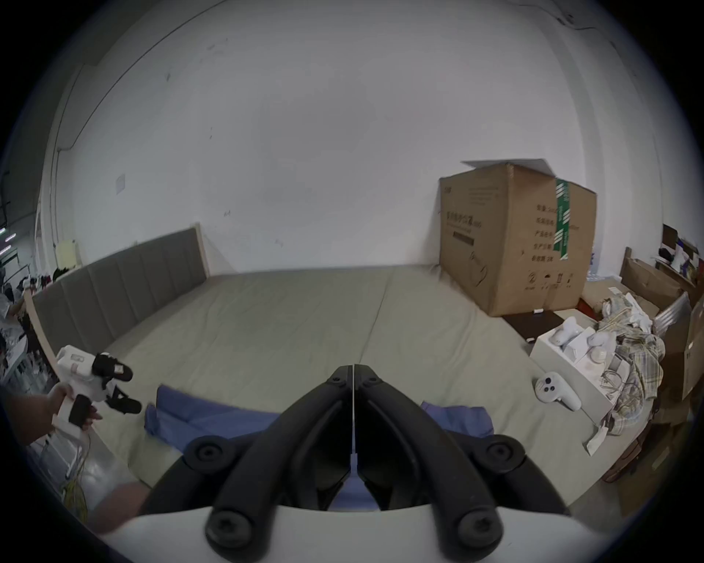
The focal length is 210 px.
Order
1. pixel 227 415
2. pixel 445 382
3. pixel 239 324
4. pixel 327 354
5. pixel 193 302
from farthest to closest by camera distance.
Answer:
pixel 193 302
pixel 239 324
pixel 327 354
pixel 445 382
pixel 227 415

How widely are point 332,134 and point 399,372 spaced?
1.124m

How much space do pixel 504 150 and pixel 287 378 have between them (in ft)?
4.997

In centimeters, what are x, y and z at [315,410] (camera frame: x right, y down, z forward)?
(-1.3, 4.8, 6.7)

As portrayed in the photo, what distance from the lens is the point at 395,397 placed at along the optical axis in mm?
75

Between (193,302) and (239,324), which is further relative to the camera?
(193,302)

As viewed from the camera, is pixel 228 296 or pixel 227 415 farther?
pixel 228 296

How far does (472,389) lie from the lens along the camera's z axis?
352 millimetres

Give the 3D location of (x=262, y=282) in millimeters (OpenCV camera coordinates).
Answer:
(-464, 1, 1019)

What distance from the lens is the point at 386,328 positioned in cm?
58.7

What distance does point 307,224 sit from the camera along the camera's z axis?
44.05 inches

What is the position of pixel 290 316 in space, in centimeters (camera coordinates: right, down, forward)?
(-20.7, 11.7, 68.0)

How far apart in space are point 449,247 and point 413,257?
237mm

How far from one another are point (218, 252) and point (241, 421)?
121.9 centimetres

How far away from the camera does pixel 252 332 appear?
592mm

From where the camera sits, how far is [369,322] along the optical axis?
625 millimetres

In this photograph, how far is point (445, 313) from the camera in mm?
641

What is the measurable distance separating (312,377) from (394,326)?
0.929 feet

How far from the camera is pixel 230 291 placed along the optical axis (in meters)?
0.926

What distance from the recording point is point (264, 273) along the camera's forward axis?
1.154 meters

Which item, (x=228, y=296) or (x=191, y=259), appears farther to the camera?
(x=191, y=259)

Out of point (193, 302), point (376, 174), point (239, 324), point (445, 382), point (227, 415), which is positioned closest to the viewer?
point (227, 415)

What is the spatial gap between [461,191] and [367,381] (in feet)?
3.043
